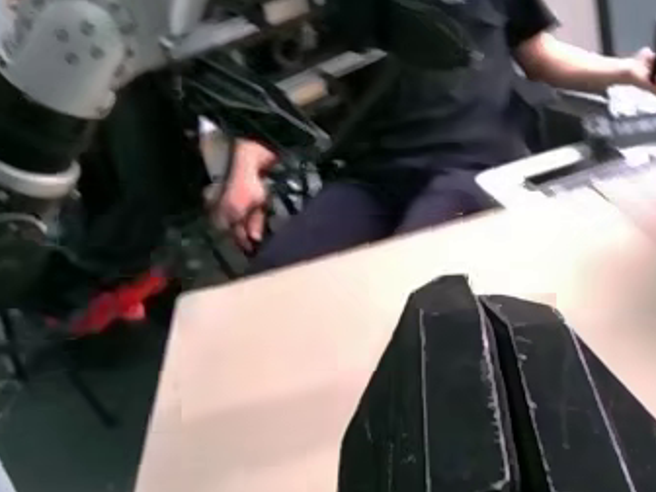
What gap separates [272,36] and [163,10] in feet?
0.174

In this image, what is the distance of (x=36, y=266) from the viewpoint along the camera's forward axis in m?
0.418

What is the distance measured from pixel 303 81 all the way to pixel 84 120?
0.389ft

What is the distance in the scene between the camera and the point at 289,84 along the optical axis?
0.333 meters

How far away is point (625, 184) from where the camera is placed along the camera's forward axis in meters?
0.656

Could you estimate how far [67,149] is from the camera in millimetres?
394

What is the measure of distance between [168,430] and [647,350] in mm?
272

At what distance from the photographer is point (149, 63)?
1.205 ft

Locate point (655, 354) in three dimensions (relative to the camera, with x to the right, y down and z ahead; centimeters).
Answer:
(17.9, 5.9, 40.3)

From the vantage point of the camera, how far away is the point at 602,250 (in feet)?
1.773

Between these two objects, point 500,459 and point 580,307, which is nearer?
point 500,459

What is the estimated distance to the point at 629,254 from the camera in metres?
0.523

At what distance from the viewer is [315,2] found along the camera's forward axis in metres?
0.327

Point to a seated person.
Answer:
[494, 28]

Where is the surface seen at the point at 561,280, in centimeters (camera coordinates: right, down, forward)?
(15.9, 2.3, 51.3)

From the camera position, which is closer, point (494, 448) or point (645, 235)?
point (494, 448)

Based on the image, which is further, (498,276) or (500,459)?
(498,276)
